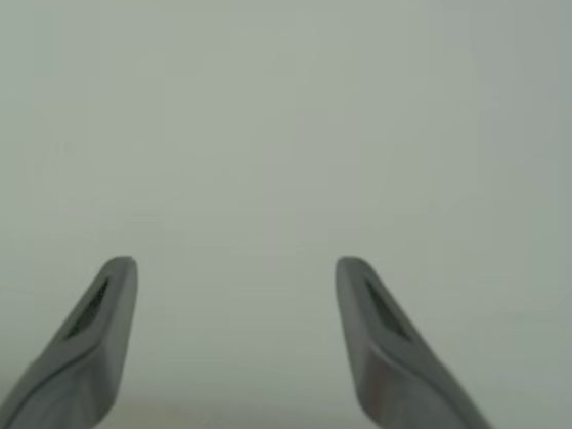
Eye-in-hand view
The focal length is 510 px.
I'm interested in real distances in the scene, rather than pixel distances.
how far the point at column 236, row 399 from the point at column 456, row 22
51.0 centimeters
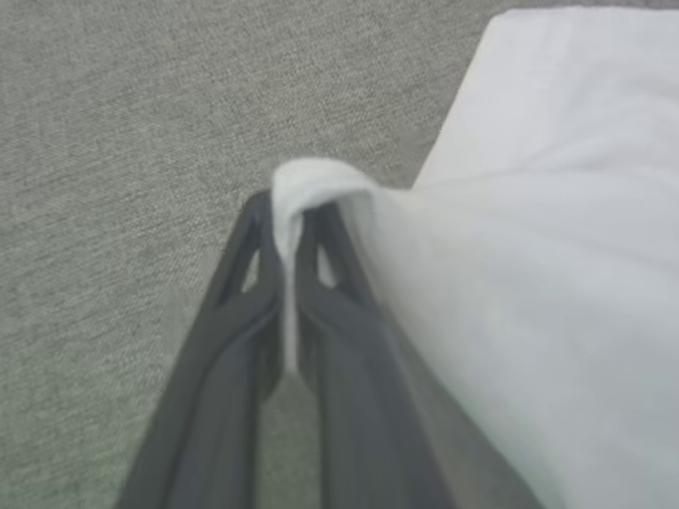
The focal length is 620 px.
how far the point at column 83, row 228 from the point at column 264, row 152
4.8 centimeters
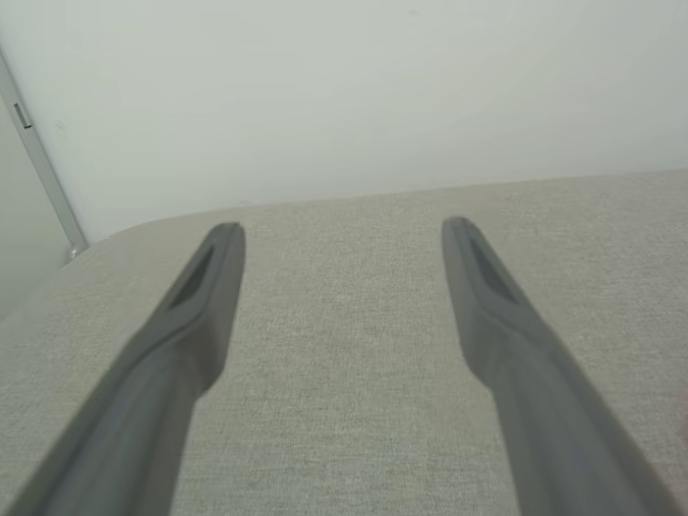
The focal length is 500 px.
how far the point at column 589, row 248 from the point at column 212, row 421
27.3 centimeters
